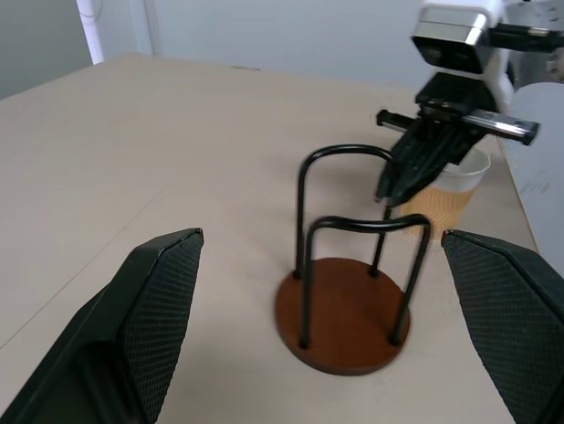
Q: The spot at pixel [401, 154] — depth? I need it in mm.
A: From where the picture was taken, the spot at pixel [401, 154] is about 250mm away.
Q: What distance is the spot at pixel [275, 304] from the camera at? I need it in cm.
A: Relative to the camera, the spot at pixel [275, 304] sits at a depth of 27.5cm.
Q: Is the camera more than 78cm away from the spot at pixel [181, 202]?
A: no
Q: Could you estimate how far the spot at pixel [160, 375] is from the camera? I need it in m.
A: The distance from the camera to the spot at pixel [160, 375] is 0.072m.
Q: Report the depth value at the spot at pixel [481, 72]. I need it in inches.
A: The depth of the spot at pixel [481, 72] is 8.7in.
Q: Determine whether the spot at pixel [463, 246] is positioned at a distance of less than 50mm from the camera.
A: no
